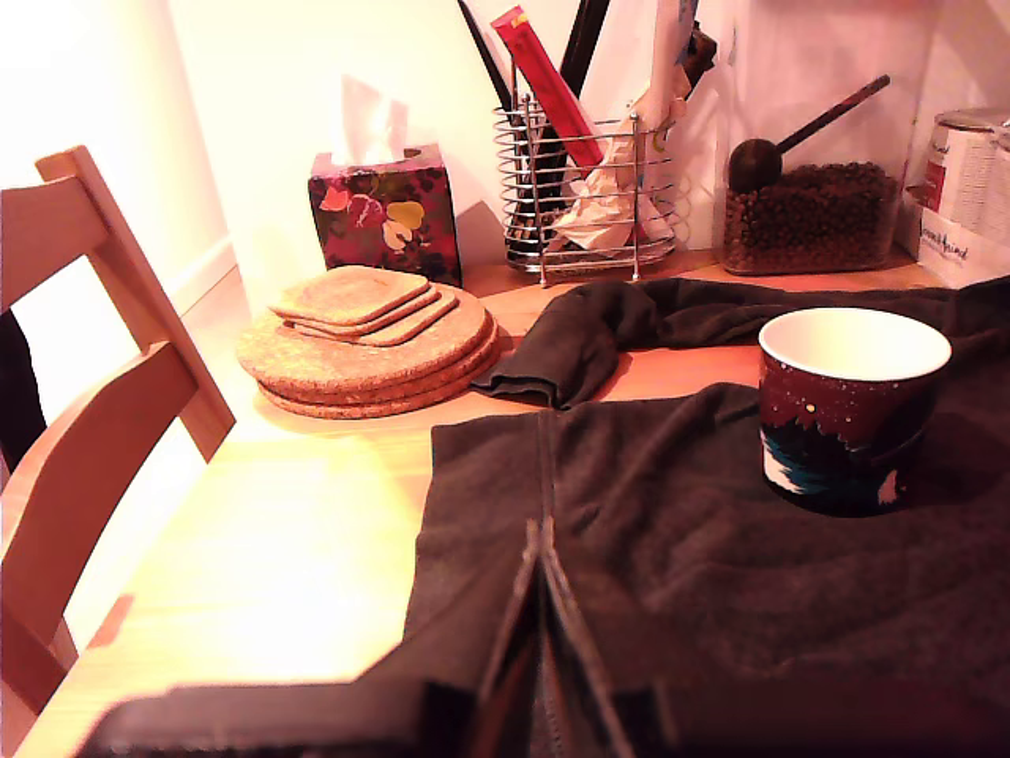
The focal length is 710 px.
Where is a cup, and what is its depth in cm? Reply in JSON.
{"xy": [860, 446], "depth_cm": 32.4}
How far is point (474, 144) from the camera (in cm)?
68.0
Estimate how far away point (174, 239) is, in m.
2.381
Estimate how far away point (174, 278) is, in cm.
235.2
